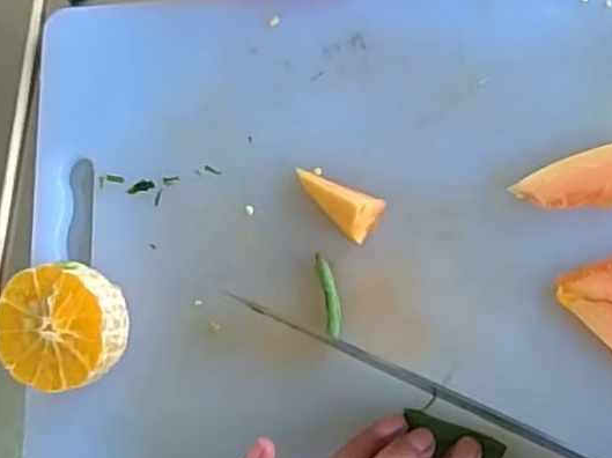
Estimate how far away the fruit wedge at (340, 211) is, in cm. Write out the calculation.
Edges: (296, 173), (385, 208)
True size ≈ 4.2 cm
Size in the image = √((385 − 296)² + (208 − 173)²) = 96 px
Focal length ≈ 680 px
Depth = focal length × true size ÷ size in the image = 680 × 4.2 ÷ 96 = 29.8 cm
